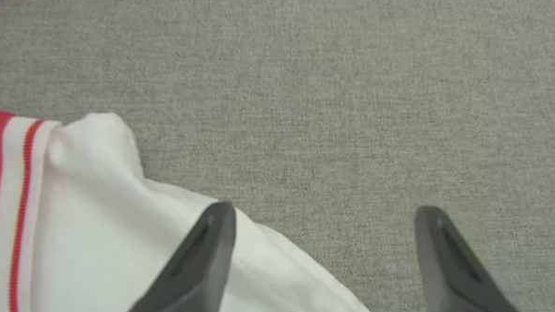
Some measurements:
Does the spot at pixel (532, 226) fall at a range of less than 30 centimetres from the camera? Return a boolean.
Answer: true
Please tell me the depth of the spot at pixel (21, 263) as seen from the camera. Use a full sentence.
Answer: The spot at pixel (21, 263) is at a depth of 14.8 centimetres.
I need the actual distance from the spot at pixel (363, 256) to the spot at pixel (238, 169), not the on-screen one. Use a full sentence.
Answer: The real-world distance between the spot at pixel (363, 256) and the spot at pixel (238, 169) is approximately 5.4 centimetres.
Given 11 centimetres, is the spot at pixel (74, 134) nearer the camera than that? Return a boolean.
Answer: false
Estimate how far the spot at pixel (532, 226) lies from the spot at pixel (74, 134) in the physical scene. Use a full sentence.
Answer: From the spot at pixel (74, 134) to the spot at pixel (532, 226) it is 16.3 centimetres.
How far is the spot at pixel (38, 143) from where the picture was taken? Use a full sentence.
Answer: The spot at pixel (38, 143) has a depth from the camera of 16.4 centimetres.
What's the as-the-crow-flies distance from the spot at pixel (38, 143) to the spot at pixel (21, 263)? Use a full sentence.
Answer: Going straight from the spot at pixel (38, 143) to the spot at pixel (21, 263) covers 4.1 centimetres.
